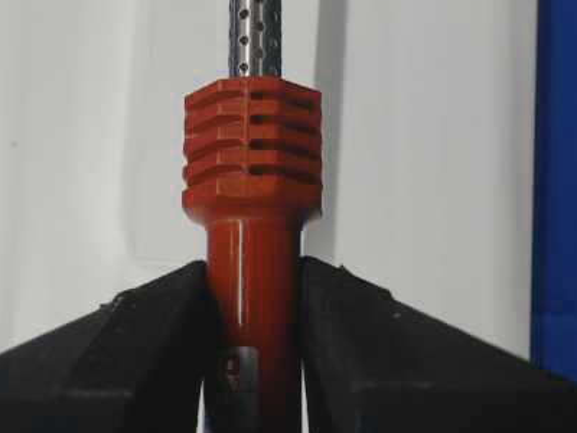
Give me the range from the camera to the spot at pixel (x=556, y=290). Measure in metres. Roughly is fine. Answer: ~0.35 m
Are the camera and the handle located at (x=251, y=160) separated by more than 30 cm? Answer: No
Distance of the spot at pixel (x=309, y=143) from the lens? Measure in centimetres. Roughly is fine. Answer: ~16 cm
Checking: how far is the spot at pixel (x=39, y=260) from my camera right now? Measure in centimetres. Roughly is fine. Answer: ~31 cm
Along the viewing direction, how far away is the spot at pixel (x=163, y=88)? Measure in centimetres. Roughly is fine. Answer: ~31 cm
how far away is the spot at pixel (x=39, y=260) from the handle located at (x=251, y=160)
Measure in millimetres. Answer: ~179 mm
